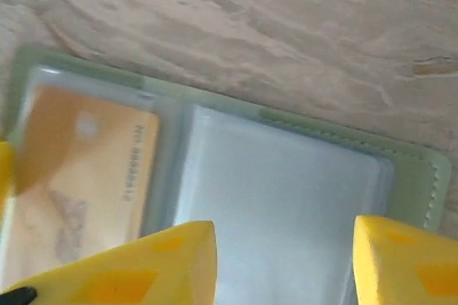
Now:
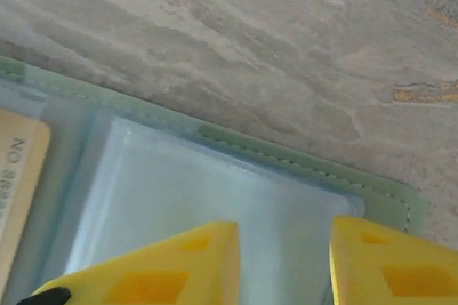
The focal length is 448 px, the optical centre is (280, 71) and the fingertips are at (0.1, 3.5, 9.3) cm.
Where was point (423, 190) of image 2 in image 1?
[451, 150]
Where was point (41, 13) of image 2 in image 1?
[149, 38]
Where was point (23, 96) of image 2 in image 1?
[139, 97]
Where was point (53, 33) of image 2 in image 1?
[157, 52]
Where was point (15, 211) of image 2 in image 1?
[142, 175]
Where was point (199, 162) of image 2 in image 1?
[259, 137]
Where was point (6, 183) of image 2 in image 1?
[134, 156]
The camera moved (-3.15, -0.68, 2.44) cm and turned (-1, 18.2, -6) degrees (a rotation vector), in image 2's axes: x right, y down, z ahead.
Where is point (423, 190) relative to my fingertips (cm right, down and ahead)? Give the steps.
Same point in image 1: (451, 150)
Lens distortion: small
Without the rotation = (451, 150) rotated by (1, -18.2, 6) degrees = (293, 146)
Shift in x = 293 − 423 = -130 px
Pixels from centre = 293 − 280 = 13 px
Depth = (focal length × move right − pixels from centre × move ahead) / shift = (448 × (-3.15) − 13 × 2.44) / (-130) = (-1411.2 − 31.72) / (-130) = -1442.92 / (-130) = 11.1 cm
Right of the camera = (x − centre x) × depth / focal length = (423 − 280) × 11.1 / 448 = 3.5 cm
Down from the camera = (y − centre y) × depth / focal length = (190 − 71) × 11.1 / 448 = 2.9 cm
From the fingertips = (right, down, depth) − fingertips = (3.5, 2.9, 11.1) − (0.1, 3.5, 9.3) = (3.4, -0.6, 1.8) cm
Would closing now pinch that exact spot? no
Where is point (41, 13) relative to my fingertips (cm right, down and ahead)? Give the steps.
Same point in image 1: (149, 38)
Lens distortion: small
Without the rotation = (149, 38) rotated by (1, -18.2, 6) degrees = (-22, 0)
Shift in x = -22 − 41 = -63 px
Pixels from centre = -22 − 280 = -302 px
Depth = (focal length × move right − pixels from centre × move ahead) / shift = (448 × (-3.15) − (-302) × 2.44) / (-63) = (-1411.2 − (-736.88)) / (-63) = -674.32 / (-63) = 10.7 cm
Right of the camera = (x − centre x) × depth / focal length = (41 − 280) × 10.7 / 448 = -5.7 cm
Down from the camera = (y − centre y) × depth / focal length = (13 − 71) × 10.7 / 448 = -1.4 cm
From the fingertips = (right, down, depth) − fingertips = (-5.7, -1.4, 10.7) − (0.1, 3.5, 9.3) = (-5.8, -4.9, 1.4) cm
Would closing now pinch that exact spot? no
